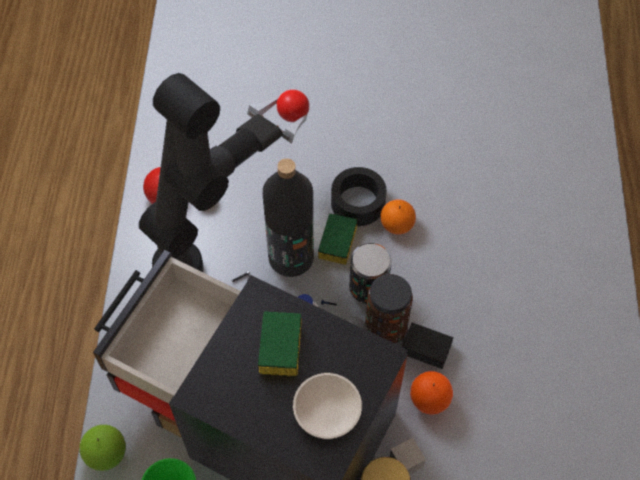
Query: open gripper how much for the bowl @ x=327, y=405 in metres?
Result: 0.10
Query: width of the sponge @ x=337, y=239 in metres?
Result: 0.06
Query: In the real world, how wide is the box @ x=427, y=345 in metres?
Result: 0.08
